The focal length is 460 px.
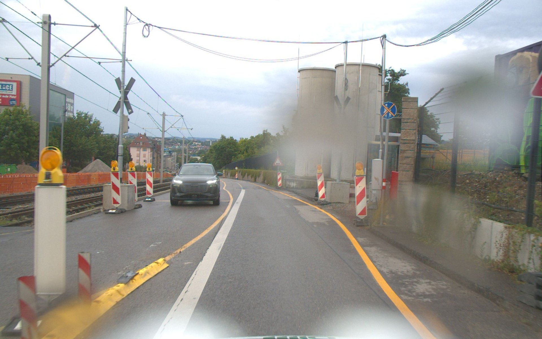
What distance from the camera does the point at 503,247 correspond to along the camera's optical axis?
6.84m

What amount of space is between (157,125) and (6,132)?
24.4 m

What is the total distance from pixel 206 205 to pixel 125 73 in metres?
5.52

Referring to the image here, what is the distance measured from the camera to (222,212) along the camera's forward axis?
1539 cm

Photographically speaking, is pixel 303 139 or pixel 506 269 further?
pixel 303 139

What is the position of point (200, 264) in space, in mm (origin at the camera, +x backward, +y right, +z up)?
(-7118, -1170, -1457)

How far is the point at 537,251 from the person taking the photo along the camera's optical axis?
601 centimetres

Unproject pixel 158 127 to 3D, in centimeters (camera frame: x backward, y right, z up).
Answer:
(-4969, -1276, 410)

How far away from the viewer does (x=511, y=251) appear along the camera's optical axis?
6732mm

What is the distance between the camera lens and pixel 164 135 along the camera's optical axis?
49994mm

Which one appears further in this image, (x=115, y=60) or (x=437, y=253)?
(x=115, y=60)

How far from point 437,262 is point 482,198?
97.3 inches

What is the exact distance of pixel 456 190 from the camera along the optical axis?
356 inches

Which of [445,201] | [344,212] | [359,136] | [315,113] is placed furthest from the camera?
[315,113]

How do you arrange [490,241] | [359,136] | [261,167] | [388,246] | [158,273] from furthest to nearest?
[261,167], [359,136], [388,246], [490,241], [158,273]

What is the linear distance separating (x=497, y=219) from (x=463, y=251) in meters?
0.88

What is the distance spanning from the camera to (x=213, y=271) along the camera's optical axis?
6773mm

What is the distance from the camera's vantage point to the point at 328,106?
3558 centimetres

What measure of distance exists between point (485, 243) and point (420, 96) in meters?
4.41

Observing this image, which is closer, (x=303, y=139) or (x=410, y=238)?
(x=410, y=238)

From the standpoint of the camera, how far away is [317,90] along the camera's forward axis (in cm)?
3542

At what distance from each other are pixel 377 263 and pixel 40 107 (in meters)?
16.3

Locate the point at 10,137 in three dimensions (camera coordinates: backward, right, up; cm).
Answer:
(-6014, -3498, 365)
